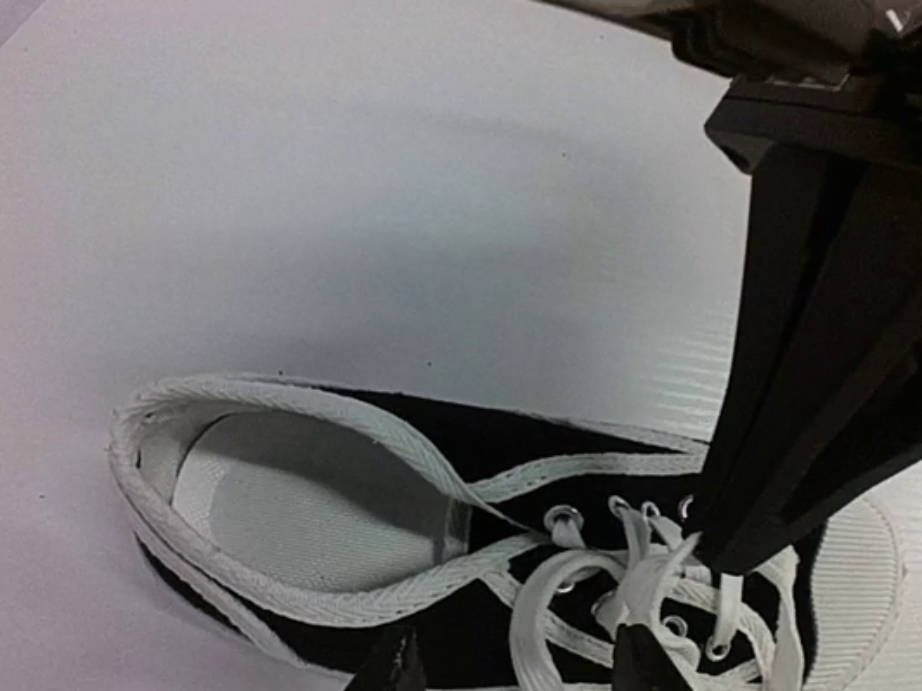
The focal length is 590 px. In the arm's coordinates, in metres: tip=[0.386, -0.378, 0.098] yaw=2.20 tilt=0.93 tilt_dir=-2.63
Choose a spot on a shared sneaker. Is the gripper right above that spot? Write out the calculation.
Shared sneaker: at (321, 515)
Where the gripper would land: (502, 651)
Gap right in the picture ≈ -0.047 m
Gap up in the picture ≈ 0.034 m
Picture right, in the arm's axes = (cos(yaw), sin(yaw)) = (cos(2.20), sin(2.20)) = (-0.589, 0.808)
Picture up, in the arm's axes = (-sin(yaw), cos(yaw)) = (-0.808, -0.589)
Move = gap right × picture right + gap up × picture up = -0.047 × (-0.589, 0.808) + 0.034 × (-0.808, -0.589) = (0.000, -0.058) m
Target = tip + move = (0.386, -0.378) + (0.000, -0.058) = (0.386, -0.436) m
Distance to move = √(0.000² + (-0.058)²) = 0.058 m
Lined up (within 0.02 m)? 0.058 ≥ 0.02, so no
